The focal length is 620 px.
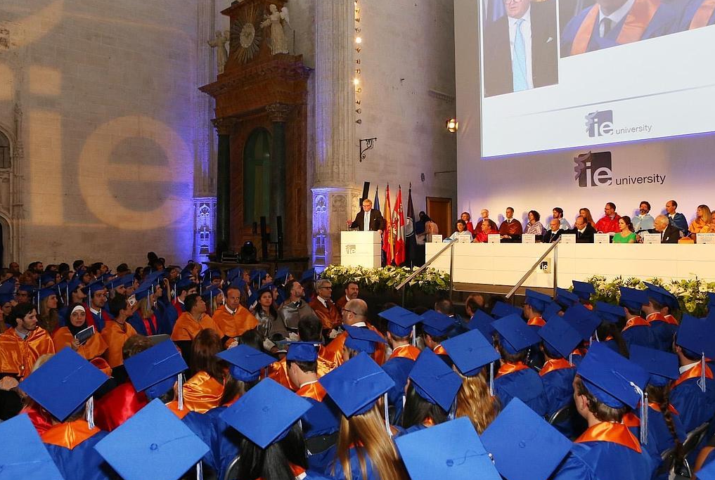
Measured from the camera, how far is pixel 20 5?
1329cm

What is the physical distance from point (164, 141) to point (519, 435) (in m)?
14.6

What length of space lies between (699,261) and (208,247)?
11200 millimetres

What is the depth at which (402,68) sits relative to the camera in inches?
579

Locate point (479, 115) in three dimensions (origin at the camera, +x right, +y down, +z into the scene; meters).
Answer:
(2.66, -2.72, 13.53)

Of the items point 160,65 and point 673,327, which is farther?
point 160,65

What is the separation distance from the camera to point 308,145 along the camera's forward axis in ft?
46.0

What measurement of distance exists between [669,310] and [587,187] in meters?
5.92

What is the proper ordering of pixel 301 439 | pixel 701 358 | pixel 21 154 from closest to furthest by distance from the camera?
pixel 301 439
pixel 701 358
pixel 21 154

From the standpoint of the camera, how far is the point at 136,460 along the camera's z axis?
220 centimetres

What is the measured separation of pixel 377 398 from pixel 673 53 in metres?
9.92

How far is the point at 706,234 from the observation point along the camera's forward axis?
8313 mm

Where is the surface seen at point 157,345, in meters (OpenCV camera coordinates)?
(-1.22, 0.64, 3.76)

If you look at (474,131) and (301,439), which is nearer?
(301,439)

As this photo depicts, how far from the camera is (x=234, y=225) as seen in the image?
15603 millimetres

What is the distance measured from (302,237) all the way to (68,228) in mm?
5289

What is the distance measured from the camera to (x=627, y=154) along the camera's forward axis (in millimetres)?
11716

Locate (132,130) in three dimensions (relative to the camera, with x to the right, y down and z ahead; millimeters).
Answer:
(-5495, -2679, 14967)

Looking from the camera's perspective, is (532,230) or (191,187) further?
(191,187)

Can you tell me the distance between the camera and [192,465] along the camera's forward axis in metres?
2.29

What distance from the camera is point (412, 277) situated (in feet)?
32.3

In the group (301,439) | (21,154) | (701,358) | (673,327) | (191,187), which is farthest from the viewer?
(191,187)

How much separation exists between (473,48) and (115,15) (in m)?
8.52
